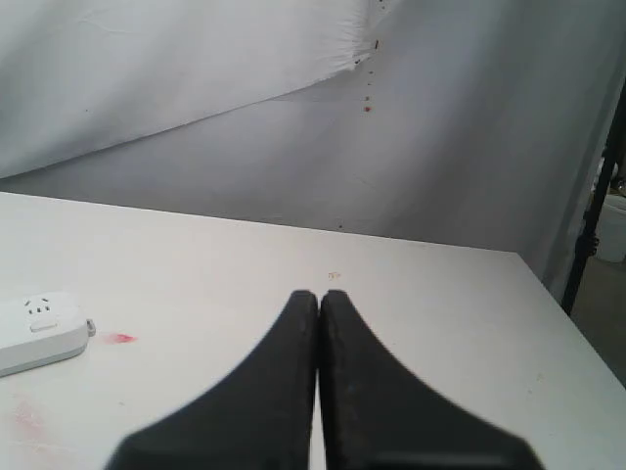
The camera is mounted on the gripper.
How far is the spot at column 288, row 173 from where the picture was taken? About 926 mm.
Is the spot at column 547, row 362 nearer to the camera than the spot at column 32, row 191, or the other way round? The spot at column 547, row 362.
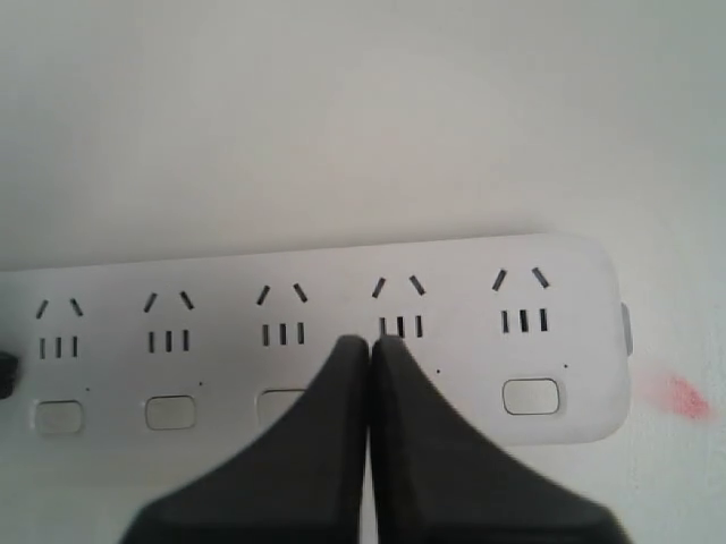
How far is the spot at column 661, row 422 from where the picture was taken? About 207 mm.
